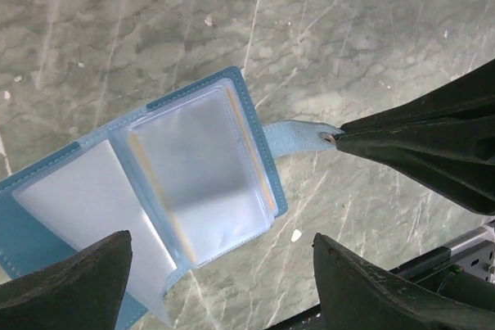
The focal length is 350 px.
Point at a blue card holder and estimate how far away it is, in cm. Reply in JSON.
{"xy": [8, 214], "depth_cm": 16.9}
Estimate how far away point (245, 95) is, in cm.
20.9
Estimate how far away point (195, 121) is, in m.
0.20
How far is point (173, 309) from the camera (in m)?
0.23
